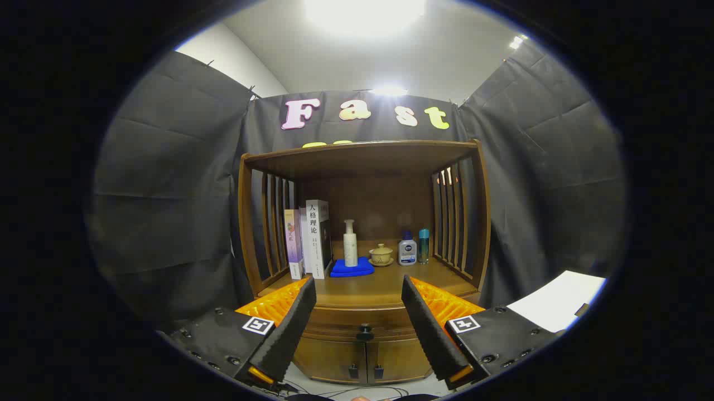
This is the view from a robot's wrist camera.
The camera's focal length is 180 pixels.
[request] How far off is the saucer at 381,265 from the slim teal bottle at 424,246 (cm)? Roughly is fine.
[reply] 16
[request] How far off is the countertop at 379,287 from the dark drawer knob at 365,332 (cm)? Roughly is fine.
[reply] 15
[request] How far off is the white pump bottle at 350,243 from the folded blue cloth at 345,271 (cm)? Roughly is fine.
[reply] 11
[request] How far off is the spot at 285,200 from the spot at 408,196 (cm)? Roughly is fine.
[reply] 44
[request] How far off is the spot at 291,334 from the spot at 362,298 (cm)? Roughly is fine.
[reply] 34
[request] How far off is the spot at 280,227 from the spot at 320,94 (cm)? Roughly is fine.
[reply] 136
